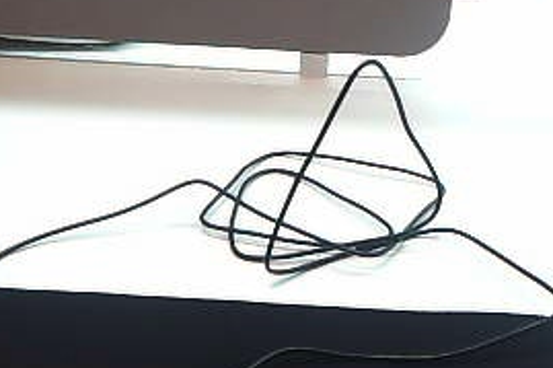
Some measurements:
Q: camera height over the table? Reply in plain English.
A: It's 0.242 metres up.
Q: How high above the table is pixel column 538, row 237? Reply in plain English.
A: It's 0.000 metres up.
